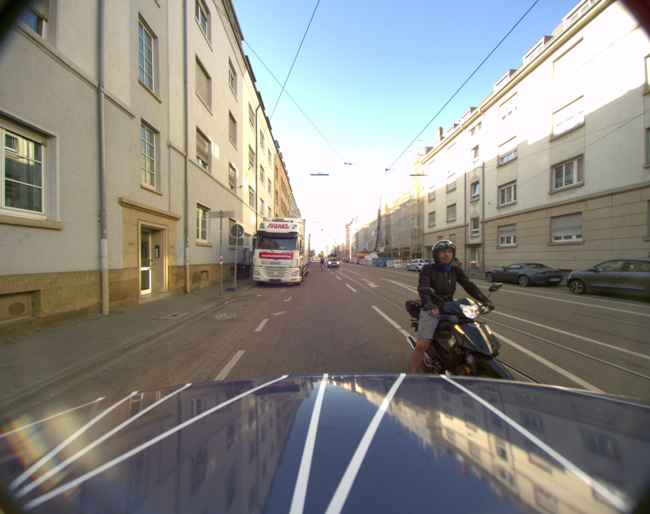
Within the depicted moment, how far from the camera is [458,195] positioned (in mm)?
23602

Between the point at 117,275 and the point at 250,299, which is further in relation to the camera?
the point at 250,299

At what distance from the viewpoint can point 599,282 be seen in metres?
8.89

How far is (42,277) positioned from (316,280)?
13.2 meters

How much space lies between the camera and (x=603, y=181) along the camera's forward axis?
11.7 meters

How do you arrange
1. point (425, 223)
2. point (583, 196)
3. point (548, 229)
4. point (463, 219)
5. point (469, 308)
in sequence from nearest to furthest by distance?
point (469, 308), point (583, 196), point (548, 229), point (463, 219), point (425, 223)

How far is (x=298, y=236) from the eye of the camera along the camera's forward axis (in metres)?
11.9

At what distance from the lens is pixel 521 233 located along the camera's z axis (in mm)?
16416

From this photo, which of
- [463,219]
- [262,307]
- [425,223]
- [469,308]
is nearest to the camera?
[469,308]

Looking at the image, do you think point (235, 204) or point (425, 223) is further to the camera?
point (425, 223)

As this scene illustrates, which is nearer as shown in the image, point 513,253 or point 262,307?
point 262,307

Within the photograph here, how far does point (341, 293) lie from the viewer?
10.3 m

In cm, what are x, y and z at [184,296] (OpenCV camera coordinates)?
(-555, 142, 894)

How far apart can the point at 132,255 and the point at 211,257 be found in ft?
16.5

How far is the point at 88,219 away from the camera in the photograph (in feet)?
17.3

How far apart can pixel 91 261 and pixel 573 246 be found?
21.1 metres

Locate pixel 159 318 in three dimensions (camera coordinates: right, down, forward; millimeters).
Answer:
(-4331, 1522, 5934)

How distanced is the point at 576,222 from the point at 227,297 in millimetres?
19052

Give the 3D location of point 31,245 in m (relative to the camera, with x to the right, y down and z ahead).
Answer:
(-5.46, -0.26, 4.23)

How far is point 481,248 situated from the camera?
806 inches

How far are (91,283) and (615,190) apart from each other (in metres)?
21.0

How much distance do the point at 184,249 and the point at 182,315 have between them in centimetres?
366

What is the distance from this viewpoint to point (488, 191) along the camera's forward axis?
19.5m
